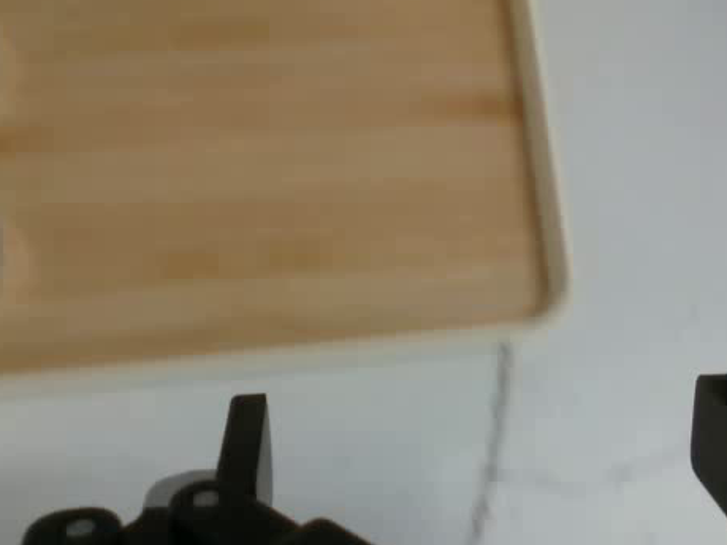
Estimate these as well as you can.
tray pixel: (290, 192)
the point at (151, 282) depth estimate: 0.38m
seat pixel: no seat in this image
